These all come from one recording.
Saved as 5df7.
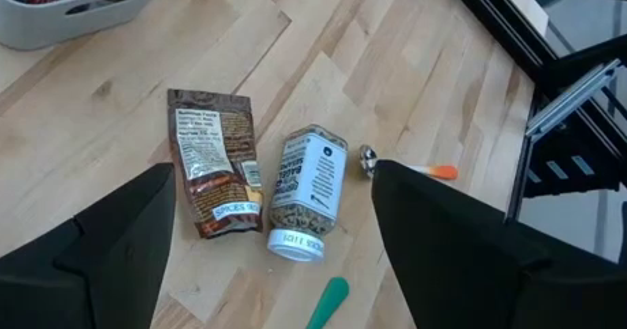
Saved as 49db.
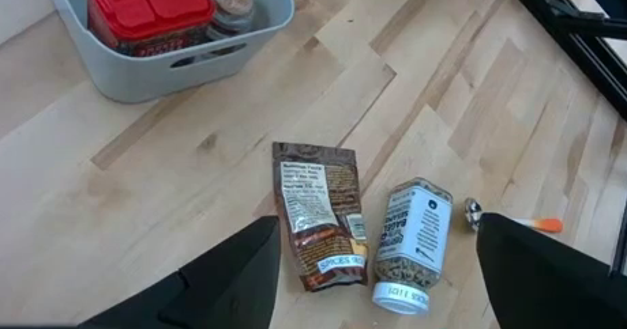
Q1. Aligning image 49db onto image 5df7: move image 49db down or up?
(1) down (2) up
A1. 2

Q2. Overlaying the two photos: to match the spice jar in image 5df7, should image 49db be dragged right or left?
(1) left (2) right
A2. 1

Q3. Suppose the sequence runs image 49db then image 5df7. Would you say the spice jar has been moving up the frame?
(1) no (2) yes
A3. 2

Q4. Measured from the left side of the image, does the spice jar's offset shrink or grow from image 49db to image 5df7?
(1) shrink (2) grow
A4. 1

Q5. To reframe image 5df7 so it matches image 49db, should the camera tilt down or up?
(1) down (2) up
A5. 2

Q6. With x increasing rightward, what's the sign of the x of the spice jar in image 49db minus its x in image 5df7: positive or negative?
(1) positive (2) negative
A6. 1

